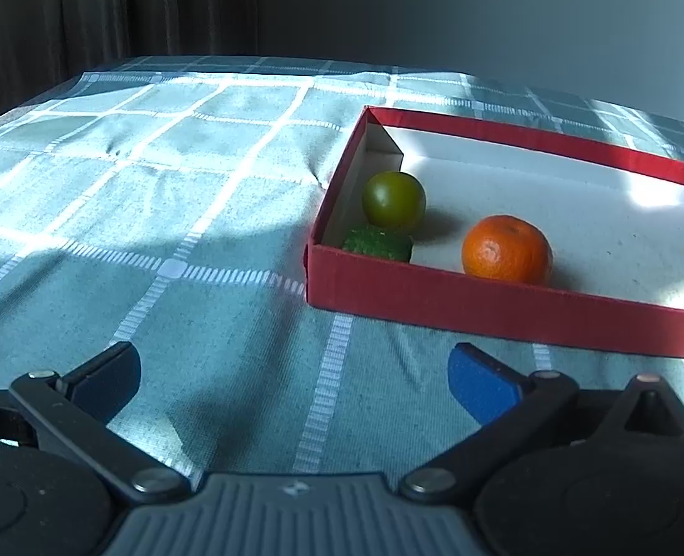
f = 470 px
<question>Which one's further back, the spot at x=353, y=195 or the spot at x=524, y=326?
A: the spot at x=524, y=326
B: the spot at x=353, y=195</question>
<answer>B: the spot at x=353, y=195</answer>
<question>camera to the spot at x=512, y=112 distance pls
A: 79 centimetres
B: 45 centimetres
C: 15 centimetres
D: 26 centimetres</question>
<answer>B: 45 centimetres</answer>
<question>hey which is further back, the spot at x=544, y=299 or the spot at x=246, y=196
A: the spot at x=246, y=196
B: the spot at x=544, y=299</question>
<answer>A: the spot at x=246, y=196</answer>
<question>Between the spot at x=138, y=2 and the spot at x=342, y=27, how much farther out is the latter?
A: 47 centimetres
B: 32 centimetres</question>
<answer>B: 32 centimetres</answer>
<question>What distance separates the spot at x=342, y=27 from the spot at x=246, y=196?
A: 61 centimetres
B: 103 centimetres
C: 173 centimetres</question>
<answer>B: 103 centimetres</answer>
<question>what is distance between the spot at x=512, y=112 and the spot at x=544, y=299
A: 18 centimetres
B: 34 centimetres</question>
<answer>B: 34 centimetres</answer>
